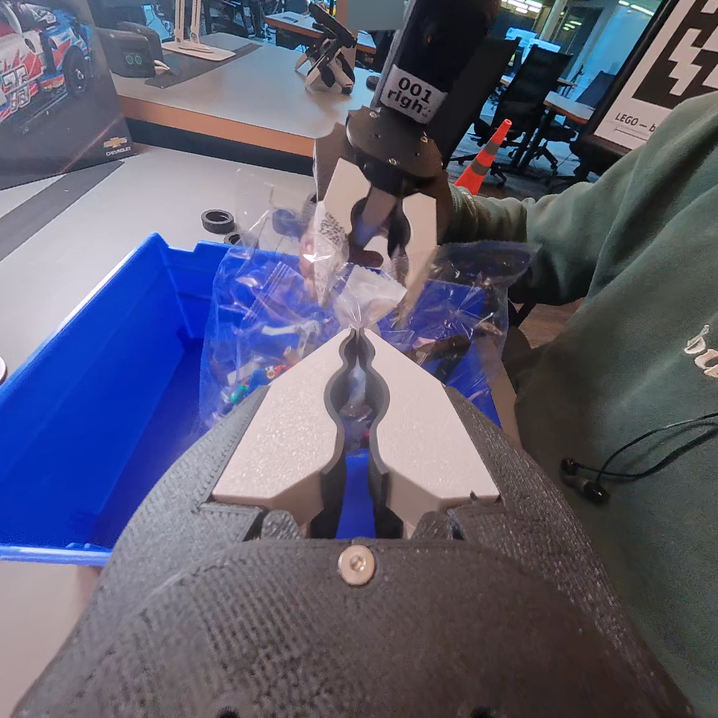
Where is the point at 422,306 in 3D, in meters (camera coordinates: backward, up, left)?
(-0.169, 0.030, -0.036)

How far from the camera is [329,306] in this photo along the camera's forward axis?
0.478 feet

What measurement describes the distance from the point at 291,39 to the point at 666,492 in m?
3.134

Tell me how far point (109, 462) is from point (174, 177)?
50.3 cm

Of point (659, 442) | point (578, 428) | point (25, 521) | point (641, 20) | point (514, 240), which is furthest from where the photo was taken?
point (641, 20)

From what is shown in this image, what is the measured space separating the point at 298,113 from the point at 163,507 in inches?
33.31

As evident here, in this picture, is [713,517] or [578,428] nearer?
[713,517]

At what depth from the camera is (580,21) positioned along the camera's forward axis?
4.528m

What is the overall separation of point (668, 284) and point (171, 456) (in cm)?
40.3

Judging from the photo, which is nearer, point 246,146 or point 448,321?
point 448,321

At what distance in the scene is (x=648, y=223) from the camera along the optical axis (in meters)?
0.268

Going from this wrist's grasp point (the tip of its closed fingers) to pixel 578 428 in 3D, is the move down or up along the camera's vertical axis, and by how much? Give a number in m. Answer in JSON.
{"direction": "down", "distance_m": 0.076}

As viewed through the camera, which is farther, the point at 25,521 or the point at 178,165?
the point at 178,165

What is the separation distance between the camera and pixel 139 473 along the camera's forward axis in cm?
21.6

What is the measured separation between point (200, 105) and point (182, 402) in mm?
622

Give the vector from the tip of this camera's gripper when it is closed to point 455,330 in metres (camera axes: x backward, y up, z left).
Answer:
(-0.022, 0.002, -0.056)

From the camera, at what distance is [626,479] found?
0.223 metres

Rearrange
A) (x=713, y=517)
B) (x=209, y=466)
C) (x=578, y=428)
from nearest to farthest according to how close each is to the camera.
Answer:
(x=209, y=466), (x=713, y=517), (x=578, y=428)

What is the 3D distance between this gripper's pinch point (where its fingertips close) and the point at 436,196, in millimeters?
131

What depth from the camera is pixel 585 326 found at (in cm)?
29.1

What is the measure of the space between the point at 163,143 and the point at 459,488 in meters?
0.799

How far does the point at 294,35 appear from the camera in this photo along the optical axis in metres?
2.127

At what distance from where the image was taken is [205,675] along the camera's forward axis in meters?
0.039

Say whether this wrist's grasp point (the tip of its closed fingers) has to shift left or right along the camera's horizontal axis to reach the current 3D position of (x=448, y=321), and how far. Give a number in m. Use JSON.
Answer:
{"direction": "right", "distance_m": 0.052}

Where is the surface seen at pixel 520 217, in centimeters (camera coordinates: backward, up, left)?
(-37.4, 17.6, -20.1)

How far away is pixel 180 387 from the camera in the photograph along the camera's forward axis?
26.5 centimetres

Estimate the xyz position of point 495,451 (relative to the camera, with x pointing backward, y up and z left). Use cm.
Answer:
(-7.5, -2.3, -3.4)
